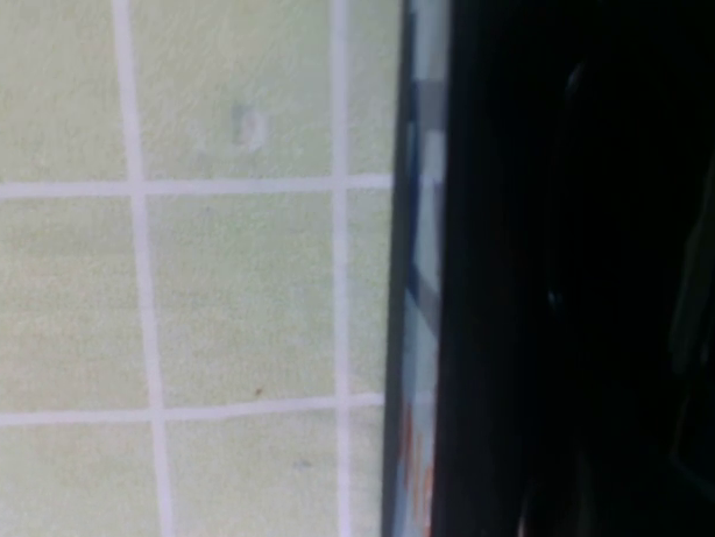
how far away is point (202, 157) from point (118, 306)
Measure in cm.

3.5 cm

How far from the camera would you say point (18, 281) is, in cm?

14.1 cm

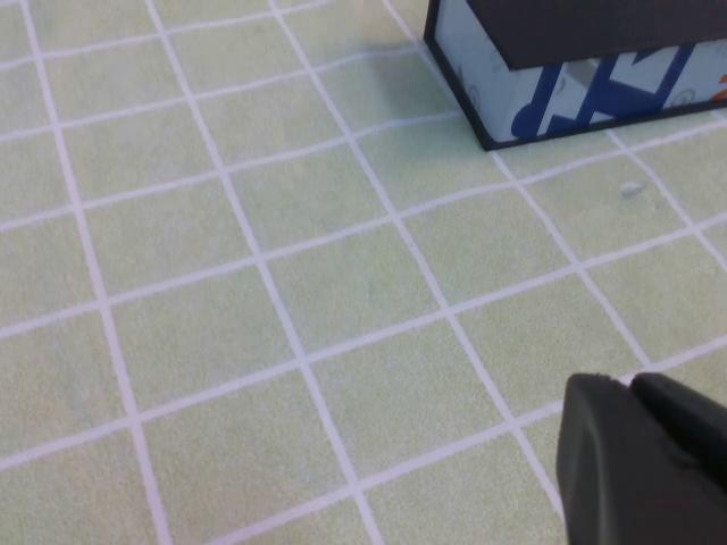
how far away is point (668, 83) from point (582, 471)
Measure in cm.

20.7 cm

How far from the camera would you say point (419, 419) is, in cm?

19.4 cm

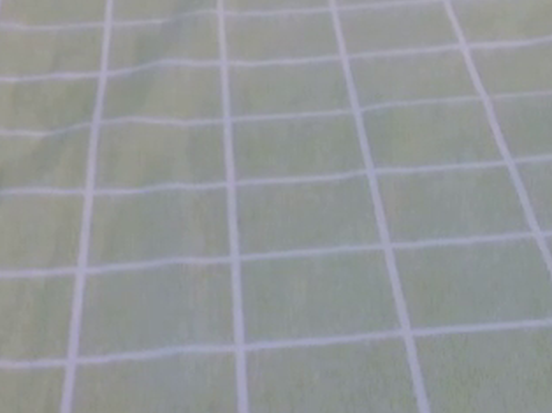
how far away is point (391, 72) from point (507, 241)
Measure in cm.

11.1 cm

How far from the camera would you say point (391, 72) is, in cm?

42.3 cm

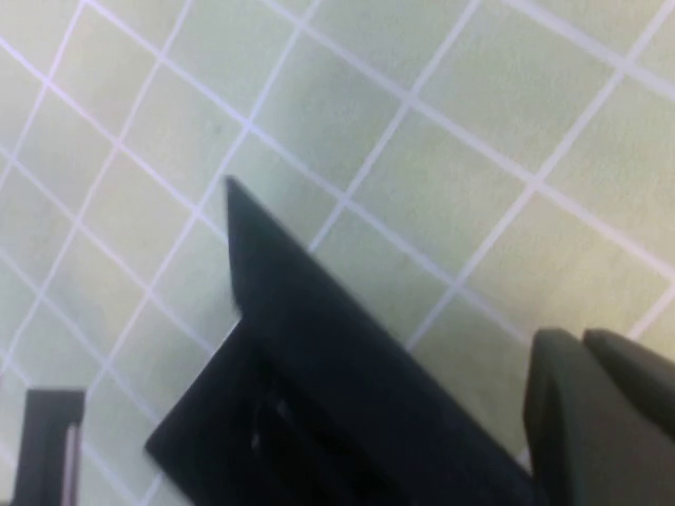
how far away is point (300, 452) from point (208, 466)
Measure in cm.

3.6 cm

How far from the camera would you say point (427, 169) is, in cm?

20.3 cm

